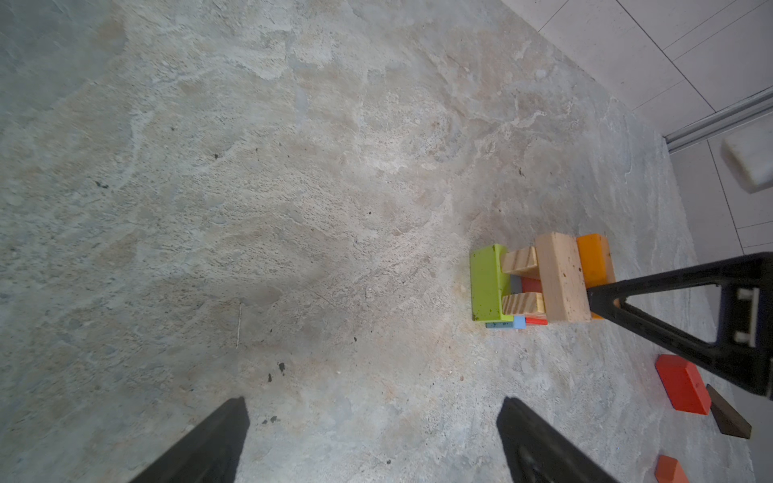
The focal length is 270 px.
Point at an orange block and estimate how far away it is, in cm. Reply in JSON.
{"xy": [591, 259], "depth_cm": 20.1}
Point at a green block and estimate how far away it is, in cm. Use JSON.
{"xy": [487, 285], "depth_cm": 23.0}
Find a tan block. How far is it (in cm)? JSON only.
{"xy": [560, 275], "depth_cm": 18.5}
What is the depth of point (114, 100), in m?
0.156
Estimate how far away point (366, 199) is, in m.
0.217
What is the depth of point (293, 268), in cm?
18.0
